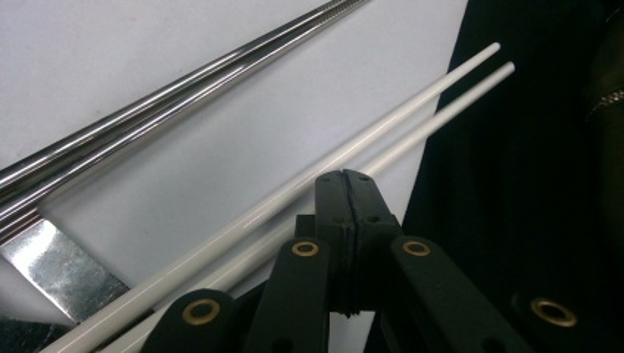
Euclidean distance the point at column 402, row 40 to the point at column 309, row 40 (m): 0.044
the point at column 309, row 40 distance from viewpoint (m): 0.136
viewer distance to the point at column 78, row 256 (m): 0.094
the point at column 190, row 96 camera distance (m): 0.118
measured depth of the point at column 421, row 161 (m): 0.128
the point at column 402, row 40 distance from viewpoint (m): 0.146
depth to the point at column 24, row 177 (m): 0.099
